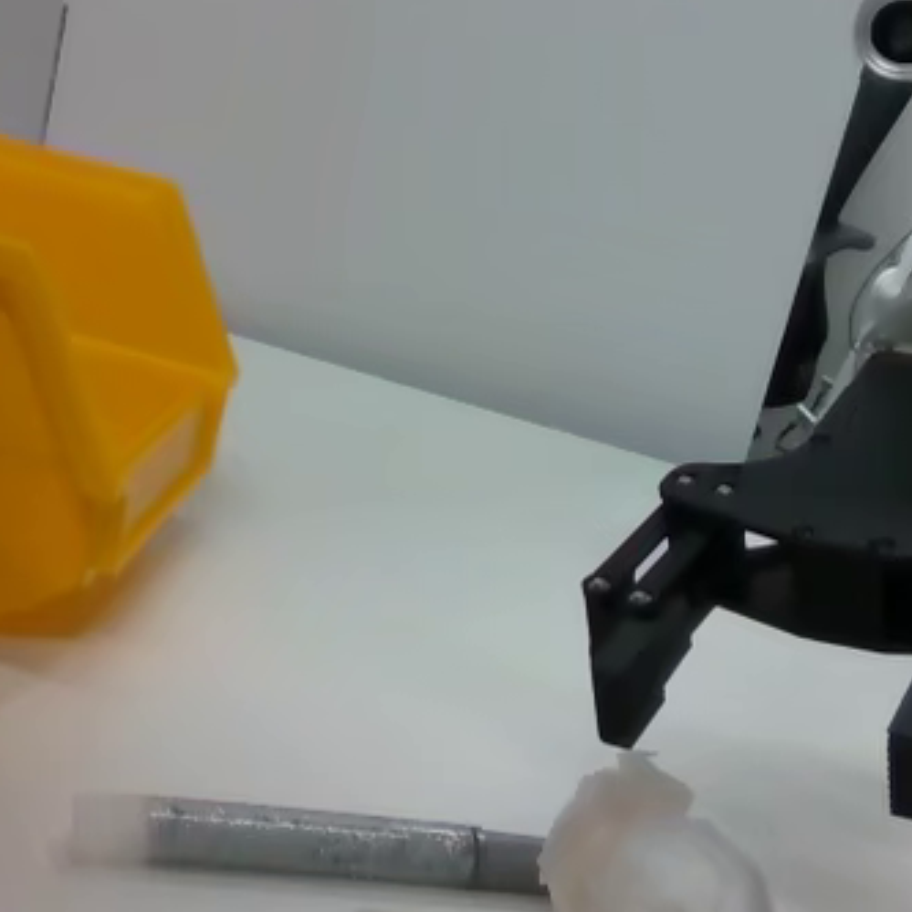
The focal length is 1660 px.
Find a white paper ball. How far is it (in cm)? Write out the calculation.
Pixel: (664, 891)
Endpoints: (540, 875), (762, 875)
Size in the image = 762 - 540 = 222 px
Real size ~ 4.9 cm
Depth = focal length * real size / size in the image = 1660 * 4.9 / 222 = 36.6 cm
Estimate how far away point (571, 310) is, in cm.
85.7
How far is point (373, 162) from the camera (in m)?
0.86
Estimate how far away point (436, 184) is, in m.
0.86
